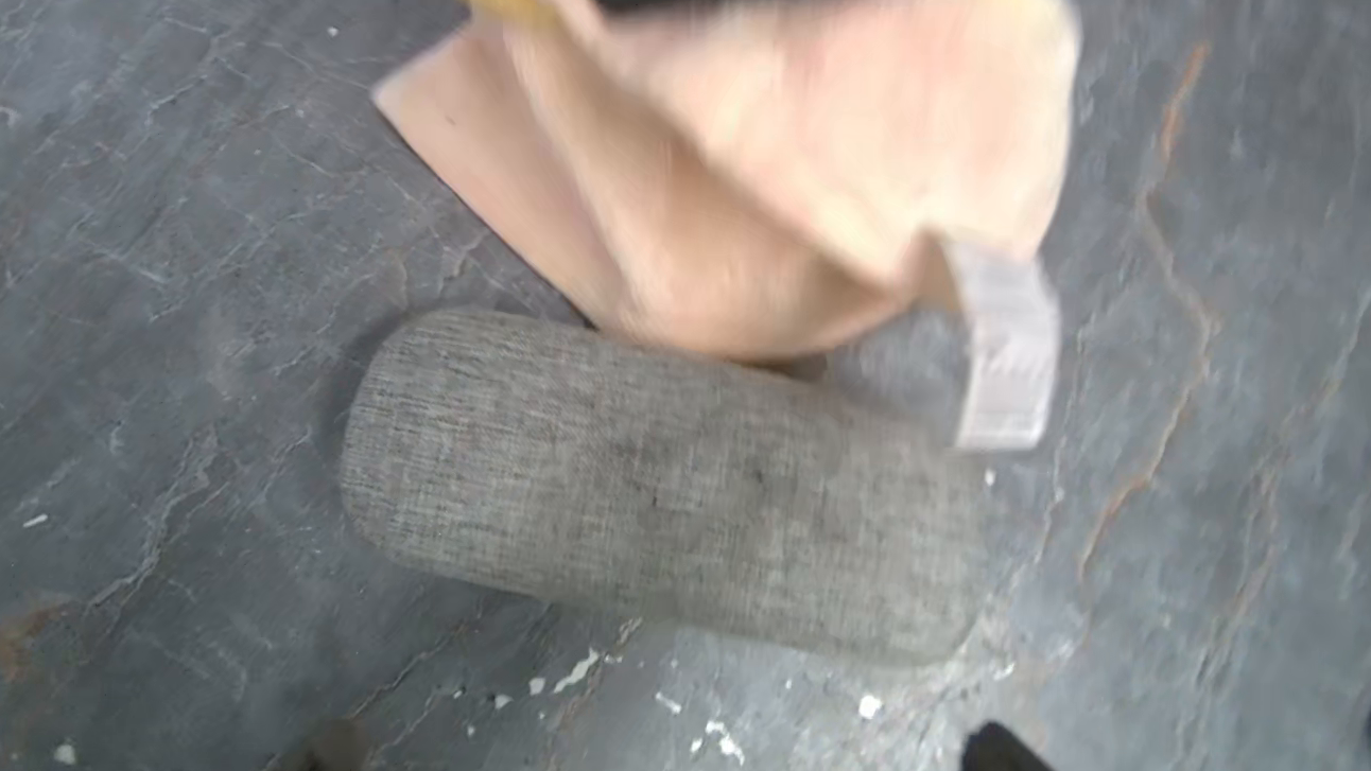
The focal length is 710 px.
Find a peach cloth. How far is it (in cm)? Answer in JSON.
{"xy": [757, 141], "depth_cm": 13.5}
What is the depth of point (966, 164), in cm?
14.3
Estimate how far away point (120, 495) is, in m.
0.184
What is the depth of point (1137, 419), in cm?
22.2
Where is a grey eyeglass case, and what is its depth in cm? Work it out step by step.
Location: (656, 480)
Opposite edges: (346, 417), (986, 556)
Size in pixels = √((986 - 346)² + (556 - 417)²) = 655 px
Actual size ≈ 16.0 cm
Distance from the camera = focal length · actual size / size in pixels = 710 · 16.0 / 655 = 17.3 cm
